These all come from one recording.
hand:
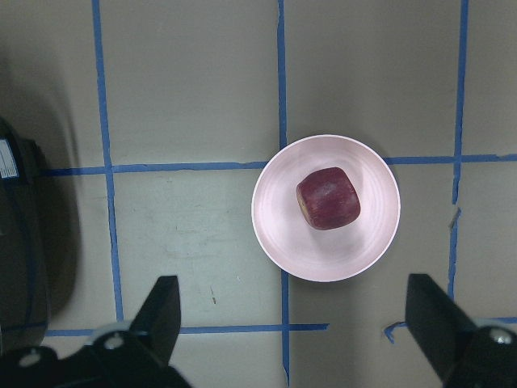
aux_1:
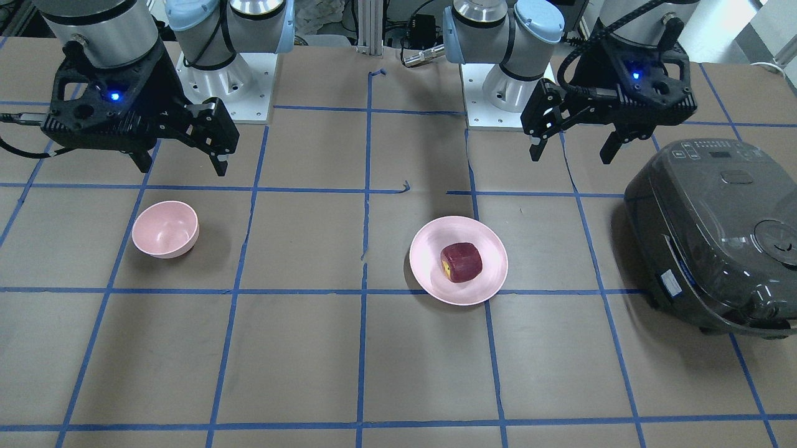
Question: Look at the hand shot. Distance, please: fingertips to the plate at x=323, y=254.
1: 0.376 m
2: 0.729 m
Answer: 1

